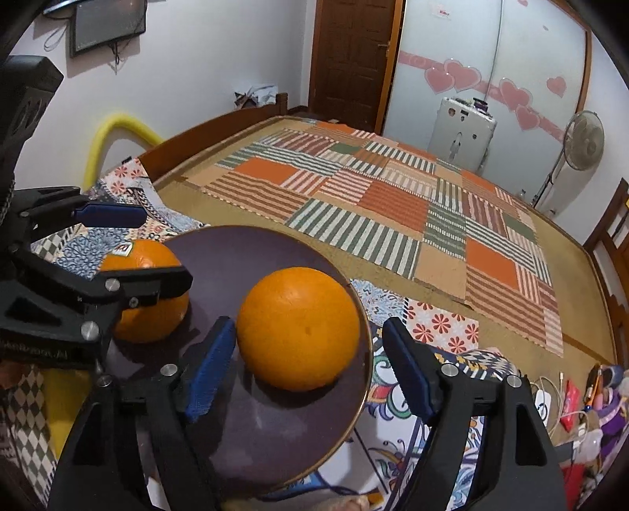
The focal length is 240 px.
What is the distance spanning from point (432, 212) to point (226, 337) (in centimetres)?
65.7

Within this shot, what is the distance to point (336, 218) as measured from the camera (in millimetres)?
550

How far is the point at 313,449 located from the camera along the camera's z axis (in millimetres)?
96

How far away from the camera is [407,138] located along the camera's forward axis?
1.61 metres

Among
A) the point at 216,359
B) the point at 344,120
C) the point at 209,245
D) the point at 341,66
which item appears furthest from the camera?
the point at 344,120

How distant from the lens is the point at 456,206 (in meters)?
0.65

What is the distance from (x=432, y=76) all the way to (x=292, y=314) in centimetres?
193.5

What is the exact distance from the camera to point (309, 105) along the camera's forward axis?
91.24 inches

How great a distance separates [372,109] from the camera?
2032 millimetres

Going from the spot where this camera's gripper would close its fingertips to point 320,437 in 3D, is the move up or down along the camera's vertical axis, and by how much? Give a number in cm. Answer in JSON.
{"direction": "down", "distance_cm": 5.4}

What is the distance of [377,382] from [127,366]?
170 millimetres

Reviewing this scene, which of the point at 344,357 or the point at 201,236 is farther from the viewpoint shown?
the point at 201,236

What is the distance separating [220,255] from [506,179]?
2.08 meters

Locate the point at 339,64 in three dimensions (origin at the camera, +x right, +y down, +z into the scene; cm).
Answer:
(32.3, -198.3, 184.3)

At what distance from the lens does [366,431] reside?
0.12 m

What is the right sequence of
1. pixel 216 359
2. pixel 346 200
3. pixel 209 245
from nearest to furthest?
pixel 216 359 → pixel 209 245 → pixel 346 200

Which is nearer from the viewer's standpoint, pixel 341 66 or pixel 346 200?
pixel 346 200

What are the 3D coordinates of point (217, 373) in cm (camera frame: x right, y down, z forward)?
(-3.7, 4.7, 8.8)

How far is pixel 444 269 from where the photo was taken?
467 millimetres

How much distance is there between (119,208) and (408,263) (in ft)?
1.59

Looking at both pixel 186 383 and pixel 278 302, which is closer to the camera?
pixel 186 383

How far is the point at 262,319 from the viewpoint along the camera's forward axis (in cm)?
10.8

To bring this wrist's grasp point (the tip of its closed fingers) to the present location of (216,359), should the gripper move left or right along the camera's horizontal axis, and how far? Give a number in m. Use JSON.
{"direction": "left", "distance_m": 0.038}

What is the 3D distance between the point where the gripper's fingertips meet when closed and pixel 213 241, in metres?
0.11

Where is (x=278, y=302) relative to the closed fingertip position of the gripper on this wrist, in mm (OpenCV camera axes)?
(-14, -17, -19)

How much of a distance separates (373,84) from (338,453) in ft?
8.55

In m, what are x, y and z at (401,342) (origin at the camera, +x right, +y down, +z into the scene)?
(0.039, 0.034, 0.092)
